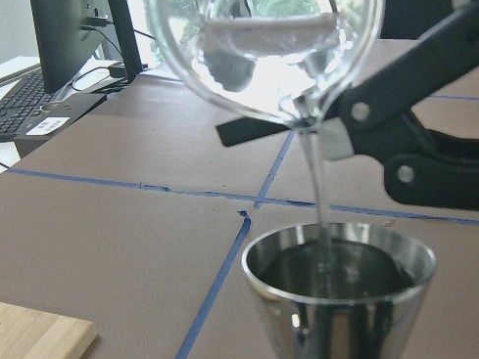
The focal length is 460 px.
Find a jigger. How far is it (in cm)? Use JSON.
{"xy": [339, 303], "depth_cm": 14.2}
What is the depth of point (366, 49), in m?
0.137
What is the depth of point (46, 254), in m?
0.525
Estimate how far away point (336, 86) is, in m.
0.135
